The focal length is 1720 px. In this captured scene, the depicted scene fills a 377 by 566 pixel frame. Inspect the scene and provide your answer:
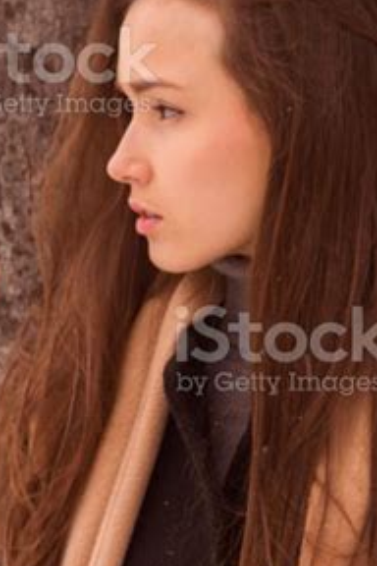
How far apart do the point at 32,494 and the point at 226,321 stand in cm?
37

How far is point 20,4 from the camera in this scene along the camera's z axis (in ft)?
9.03

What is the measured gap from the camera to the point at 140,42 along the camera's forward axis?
80.7 inches

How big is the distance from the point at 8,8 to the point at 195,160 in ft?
2.87

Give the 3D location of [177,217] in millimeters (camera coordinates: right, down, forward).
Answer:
(-12, -77, 2018)

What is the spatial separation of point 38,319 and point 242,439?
18.5 inches

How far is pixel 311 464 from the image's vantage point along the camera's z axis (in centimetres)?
196

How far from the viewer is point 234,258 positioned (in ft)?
6.95

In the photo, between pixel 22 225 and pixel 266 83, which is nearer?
pixel 266 83

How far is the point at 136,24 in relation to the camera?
2064 mm

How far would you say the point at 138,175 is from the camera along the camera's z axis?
6.67 feet

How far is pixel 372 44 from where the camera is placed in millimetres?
1993

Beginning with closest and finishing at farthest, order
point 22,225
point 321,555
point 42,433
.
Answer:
point 321,555 → point 42,433 → point 22,225

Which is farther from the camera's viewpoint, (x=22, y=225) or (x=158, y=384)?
(x=22, y=225)

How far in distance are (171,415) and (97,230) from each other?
287 millimetres

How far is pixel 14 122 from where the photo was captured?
2757 mm

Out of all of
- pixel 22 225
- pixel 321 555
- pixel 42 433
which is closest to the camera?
pixel 321 555

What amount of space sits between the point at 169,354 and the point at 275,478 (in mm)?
289

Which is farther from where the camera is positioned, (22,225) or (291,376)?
(22,225)

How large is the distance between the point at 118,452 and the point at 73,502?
0.32ft

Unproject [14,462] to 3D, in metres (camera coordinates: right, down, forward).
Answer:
(-0.23, 0.24, 2.30)

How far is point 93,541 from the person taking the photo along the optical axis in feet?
7.23

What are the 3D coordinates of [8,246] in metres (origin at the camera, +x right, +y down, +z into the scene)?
(-0.28, -0.06, 2.75)
